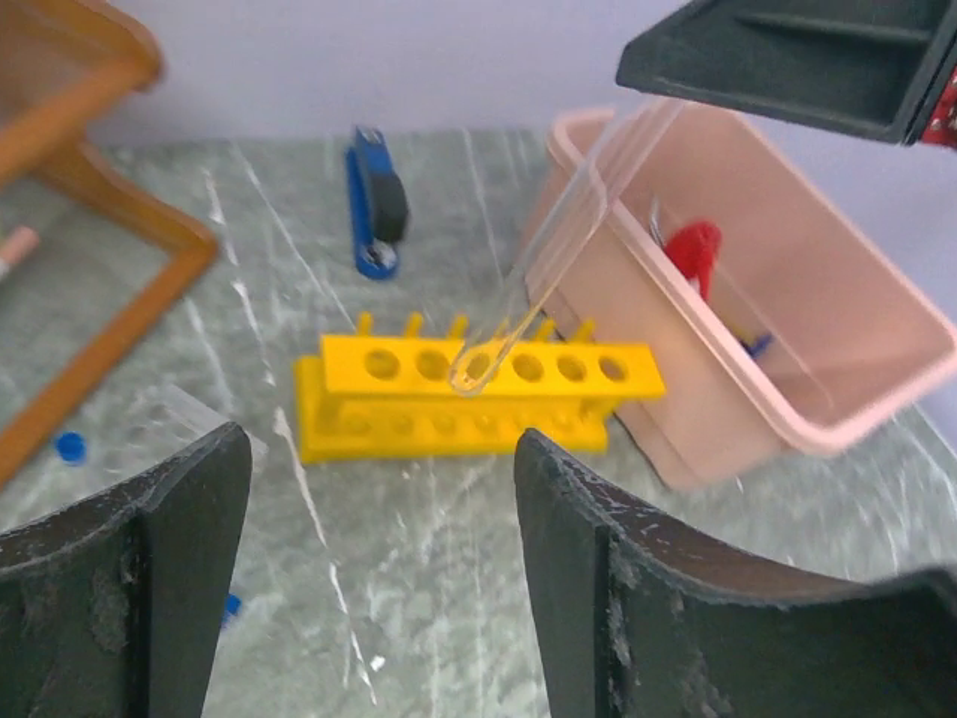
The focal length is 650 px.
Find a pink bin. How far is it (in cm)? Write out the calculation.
Position in the image: (869, 347)
Endpoints: (630, 431), (844, 216)
Span in the image = √((844 - 630)² + (431 - 216)²) = 303 px
Physical span ≈ 23.9 cm
Distance = focal length × physical span / span in the image = 650 × 23.9 / 303 = 51.3 cm
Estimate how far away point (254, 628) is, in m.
0.37
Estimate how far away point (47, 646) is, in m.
0.07
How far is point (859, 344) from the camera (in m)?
0.51
